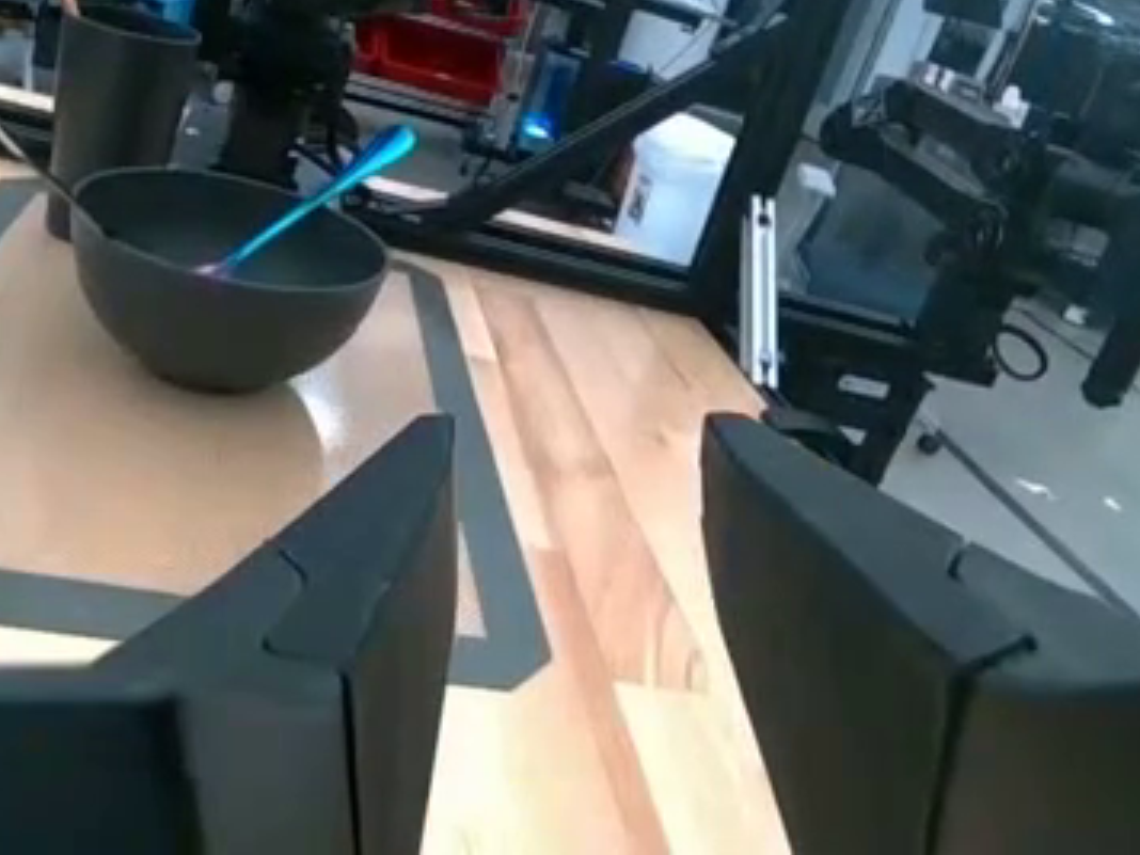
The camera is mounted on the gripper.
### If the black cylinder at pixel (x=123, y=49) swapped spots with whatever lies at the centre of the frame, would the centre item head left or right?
Left

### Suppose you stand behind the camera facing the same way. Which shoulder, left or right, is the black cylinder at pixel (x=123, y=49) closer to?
Left

